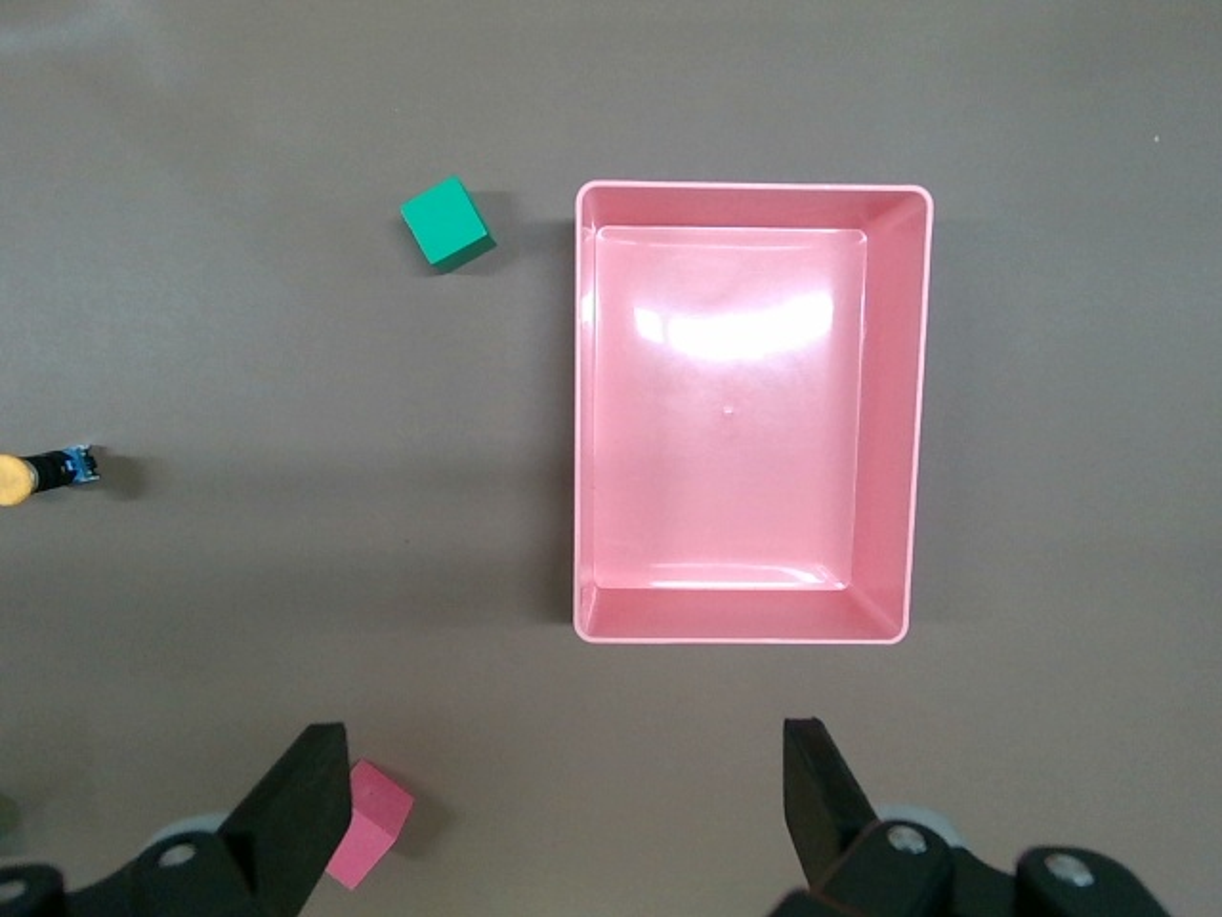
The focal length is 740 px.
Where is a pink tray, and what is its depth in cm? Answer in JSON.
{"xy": [753, 314], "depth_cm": 60.0}
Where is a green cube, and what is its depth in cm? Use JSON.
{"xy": [451, 234], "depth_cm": 54.2}
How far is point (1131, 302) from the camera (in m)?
0.597
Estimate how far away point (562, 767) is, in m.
0.650
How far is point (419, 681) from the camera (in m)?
0.640
